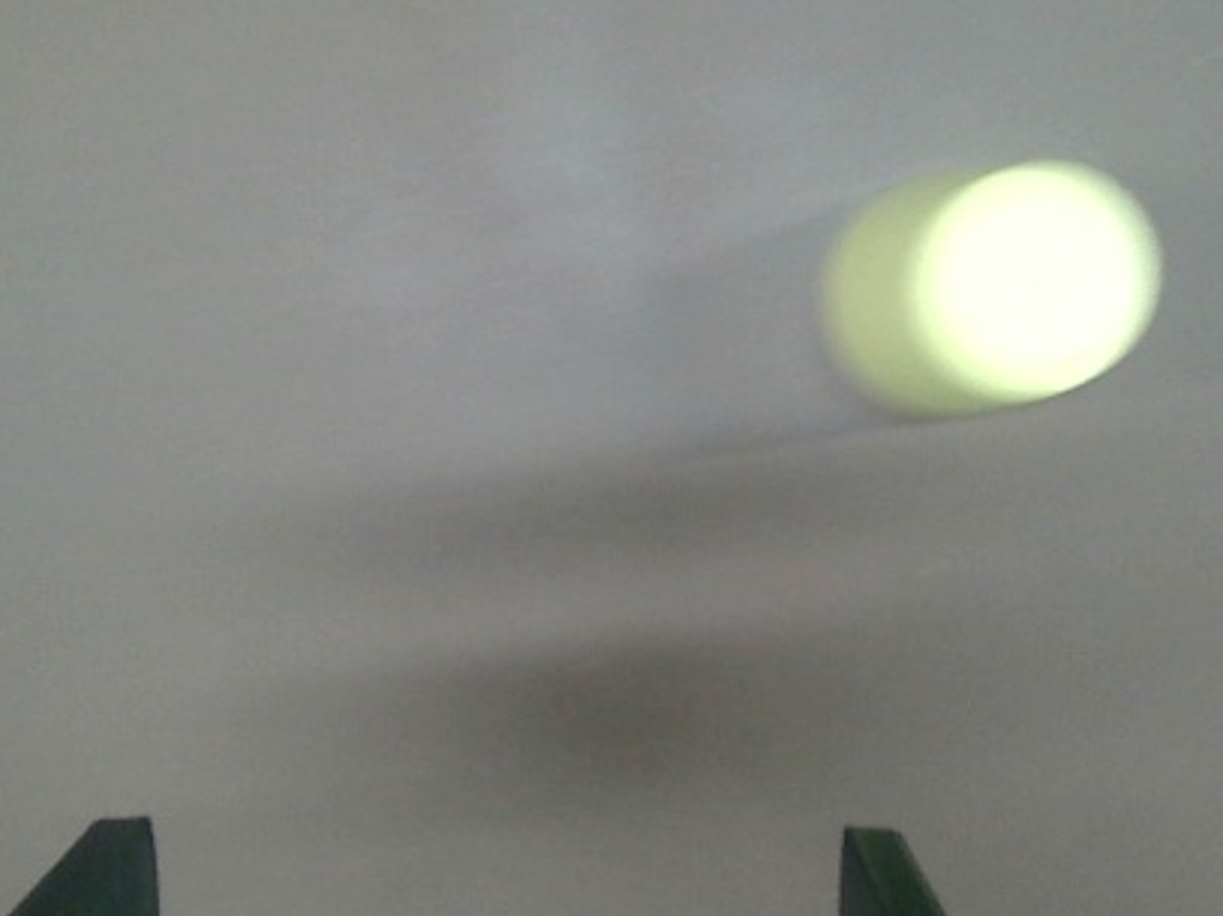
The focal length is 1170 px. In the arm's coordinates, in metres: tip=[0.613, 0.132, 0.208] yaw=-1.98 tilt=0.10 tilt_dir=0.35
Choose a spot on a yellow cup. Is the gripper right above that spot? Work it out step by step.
Yellow cup: pixel (993, 289)
Going straight down, the gripper lands at: (593, 588)
Gap right in the picture: about 0.103 m
Gap up in the picture: about 0.087 m
Picture right, in the arm's axes = (cos(yaw), sin(yaw)) = (cos(-1.98), sin(-1.98)) = (-0.398, -0.917)
Picture up, in the arm's axes = (-sin(yaw), cos(yaw)) = (0.917, -0.398)
Move = gap right * picture right + gap up * picture up = 0.103 * (-0.398, -0.917) + 0.087 * (0.917, -0.398) = (0.039, -0.129) m
New position = tip + move = (0.613, 0.132) + (0.039, -0.129) = (0.652, 0.003) m
Distance to move = sqrt(0.039^2 + (-0.129)^2) = 0.135 m
Lined up (within 0.02 m)? 0.135 >= 0.02, so no
